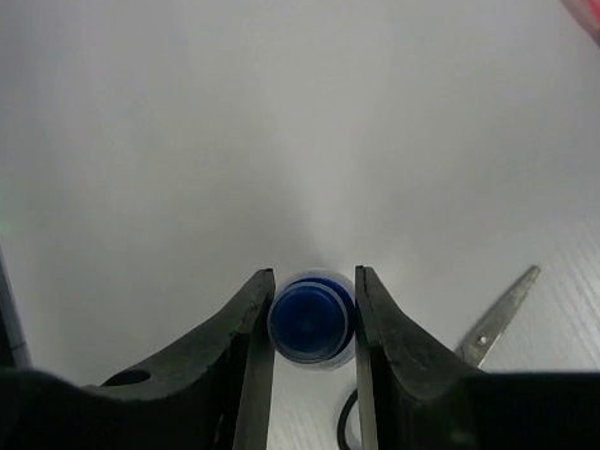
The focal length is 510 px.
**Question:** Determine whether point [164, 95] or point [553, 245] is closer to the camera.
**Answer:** Point [553, 245]

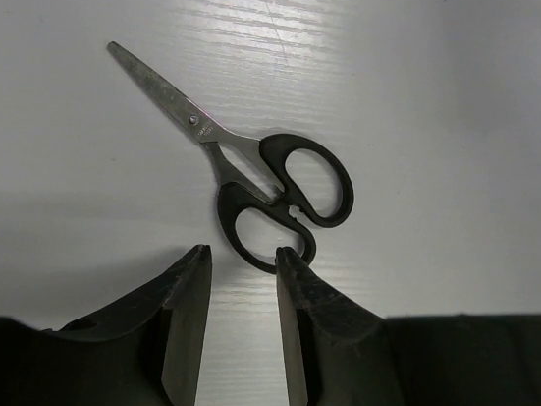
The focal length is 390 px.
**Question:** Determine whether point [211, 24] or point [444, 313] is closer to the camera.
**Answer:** Point [211, 24]

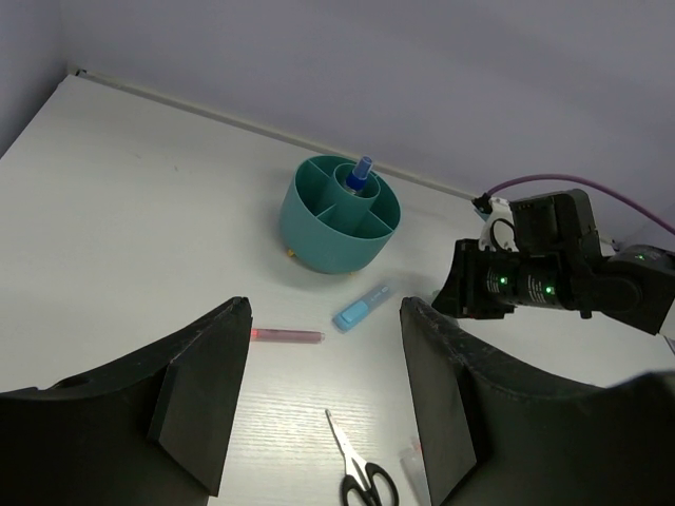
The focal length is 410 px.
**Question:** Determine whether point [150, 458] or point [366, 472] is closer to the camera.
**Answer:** Point [150, 458]

